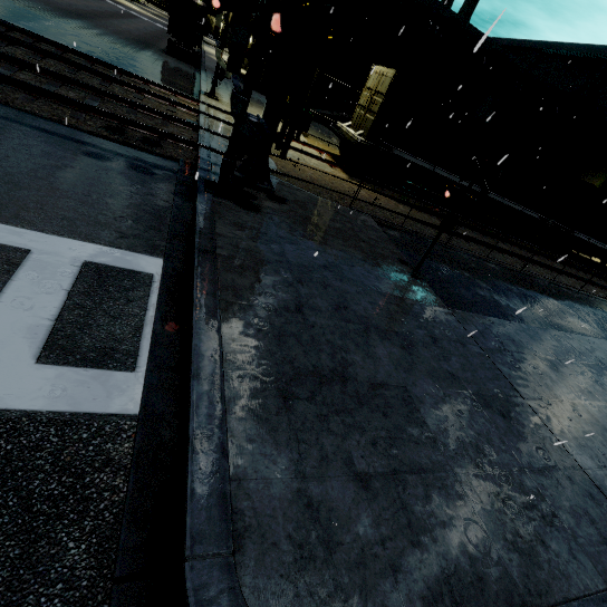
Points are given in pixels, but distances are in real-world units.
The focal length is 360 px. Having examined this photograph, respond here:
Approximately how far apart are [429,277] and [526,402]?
4.79 meters

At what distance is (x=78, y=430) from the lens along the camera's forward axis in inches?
121

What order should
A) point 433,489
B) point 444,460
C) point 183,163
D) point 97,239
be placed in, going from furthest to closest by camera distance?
1. point 183,163
2. point 97,239
3. point 444,460
4. point 433,489

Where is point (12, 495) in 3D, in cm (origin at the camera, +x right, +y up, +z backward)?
(-201, -134, -255)

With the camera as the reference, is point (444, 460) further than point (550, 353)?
No

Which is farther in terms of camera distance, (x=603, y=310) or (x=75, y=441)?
(x=603, y=310)

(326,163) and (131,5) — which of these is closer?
(326,163)

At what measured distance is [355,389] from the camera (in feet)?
14.3

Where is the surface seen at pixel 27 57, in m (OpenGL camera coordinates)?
(-8.23, 7.36, -11.31)

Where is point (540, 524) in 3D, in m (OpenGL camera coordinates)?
(2.59, -2.42, -3.71)

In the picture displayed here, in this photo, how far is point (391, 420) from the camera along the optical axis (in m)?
4.17

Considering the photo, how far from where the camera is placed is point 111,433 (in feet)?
10.3

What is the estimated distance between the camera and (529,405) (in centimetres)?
565

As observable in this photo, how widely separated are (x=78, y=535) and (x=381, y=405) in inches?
122

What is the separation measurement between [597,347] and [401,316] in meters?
7.27

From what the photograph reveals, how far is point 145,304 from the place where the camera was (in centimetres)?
462

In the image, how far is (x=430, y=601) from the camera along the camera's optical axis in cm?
268

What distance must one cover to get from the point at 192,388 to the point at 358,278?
4.47 metres

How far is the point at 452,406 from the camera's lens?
4.84 m

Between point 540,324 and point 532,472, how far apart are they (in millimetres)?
7850

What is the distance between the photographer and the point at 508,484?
402cm

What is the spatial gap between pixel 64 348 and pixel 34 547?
183 cm

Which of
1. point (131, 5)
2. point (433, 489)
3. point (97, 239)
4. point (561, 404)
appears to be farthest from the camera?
point (131, 5)
